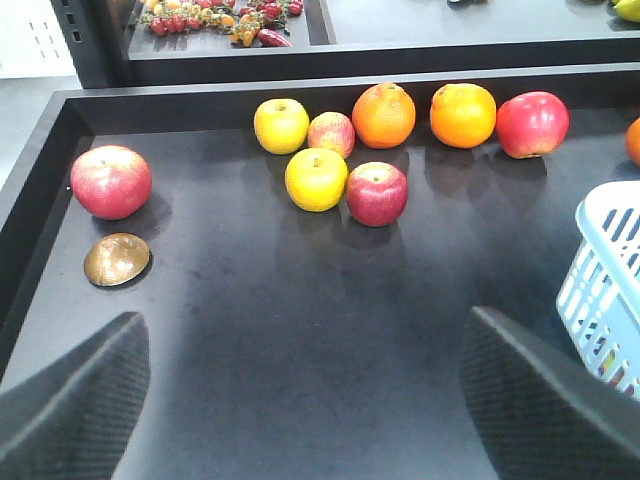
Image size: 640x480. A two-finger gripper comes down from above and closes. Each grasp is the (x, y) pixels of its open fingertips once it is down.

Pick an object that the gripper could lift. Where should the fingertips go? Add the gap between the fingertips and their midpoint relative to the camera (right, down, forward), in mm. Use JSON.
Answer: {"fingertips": [[78, 263], [156, 259]], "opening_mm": 87, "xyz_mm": [-220, 51, 578]}

